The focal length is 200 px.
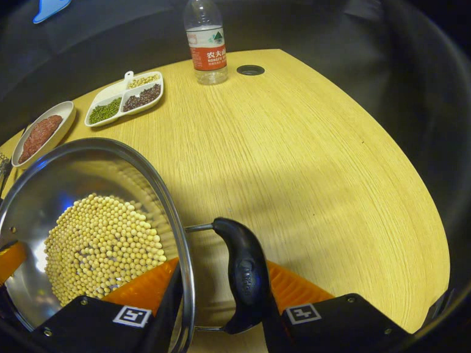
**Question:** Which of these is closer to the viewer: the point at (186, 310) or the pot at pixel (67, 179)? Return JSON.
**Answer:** {"value": "point at (186, 310)"}

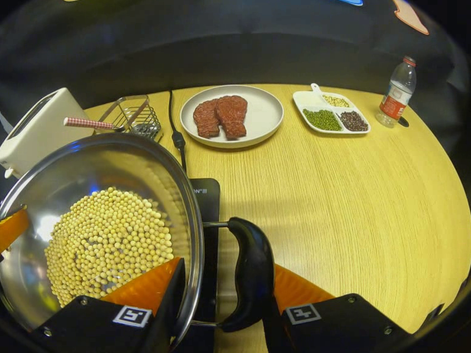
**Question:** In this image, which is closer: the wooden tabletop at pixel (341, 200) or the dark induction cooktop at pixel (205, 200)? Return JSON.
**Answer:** {"value": "dark induction cooktop"}

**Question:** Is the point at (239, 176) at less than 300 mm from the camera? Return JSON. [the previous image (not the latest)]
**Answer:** {"value": true}

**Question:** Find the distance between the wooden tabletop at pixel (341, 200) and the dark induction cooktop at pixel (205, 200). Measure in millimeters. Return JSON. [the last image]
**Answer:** {"value_mm": 198}

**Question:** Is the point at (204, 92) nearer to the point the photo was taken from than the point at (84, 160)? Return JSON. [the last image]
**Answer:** {"value": false}

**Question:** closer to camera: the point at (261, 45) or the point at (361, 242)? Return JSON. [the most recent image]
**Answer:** {"value": "point at (361, 242)"}

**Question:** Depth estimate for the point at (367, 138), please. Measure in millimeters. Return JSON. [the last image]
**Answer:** {"value_mm": 336}

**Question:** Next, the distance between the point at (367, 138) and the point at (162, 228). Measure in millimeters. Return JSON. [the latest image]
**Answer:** {"value_mm": 413}

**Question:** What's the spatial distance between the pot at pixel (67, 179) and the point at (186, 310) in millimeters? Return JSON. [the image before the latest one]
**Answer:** {"value_mm": 205}

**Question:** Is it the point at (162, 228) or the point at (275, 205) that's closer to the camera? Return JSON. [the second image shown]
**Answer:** {"value": "point at (162, 228)"}

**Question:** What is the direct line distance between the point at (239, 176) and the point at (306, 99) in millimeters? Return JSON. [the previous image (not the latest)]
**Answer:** {"value_mm": 195}

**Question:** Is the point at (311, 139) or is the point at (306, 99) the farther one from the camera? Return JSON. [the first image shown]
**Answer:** {"value": "point at (306, 99)"}

